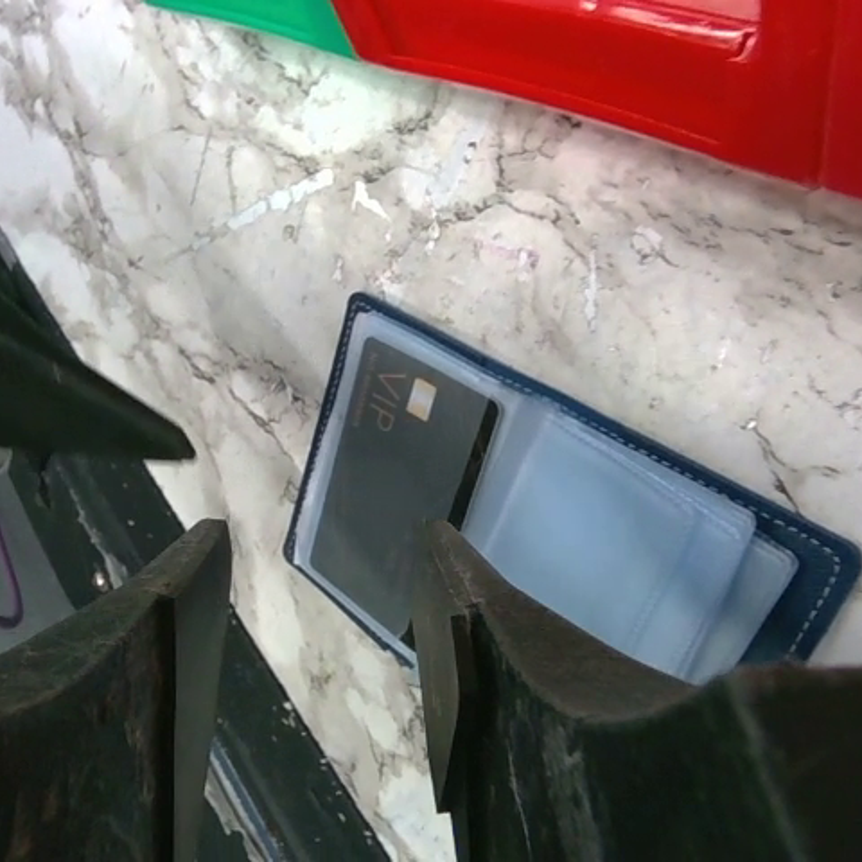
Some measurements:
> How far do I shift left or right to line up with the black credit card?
Should be 1.0 inches right.
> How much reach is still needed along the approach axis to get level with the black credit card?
That'd be 2.6 inches.
